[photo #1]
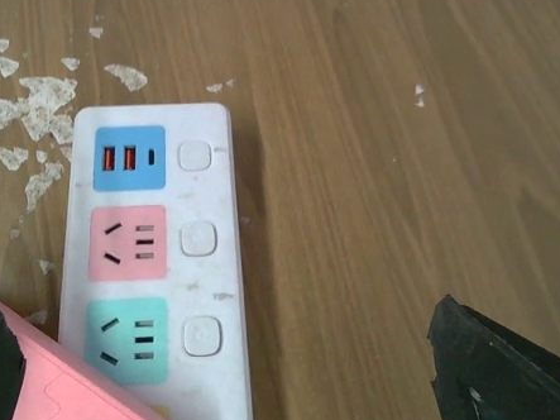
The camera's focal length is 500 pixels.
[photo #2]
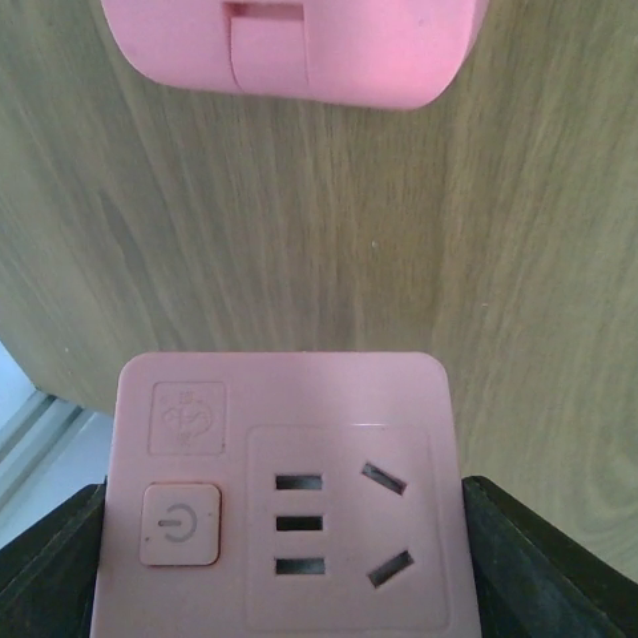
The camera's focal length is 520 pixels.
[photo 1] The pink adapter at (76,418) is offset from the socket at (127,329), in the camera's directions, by 0.9 cm left, 1.6 cm down and 4.1 cm back.
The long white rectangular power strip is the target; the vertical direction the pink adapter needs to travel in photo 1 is up.
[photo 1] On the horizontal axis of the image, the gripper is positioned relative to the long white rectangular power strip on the right.
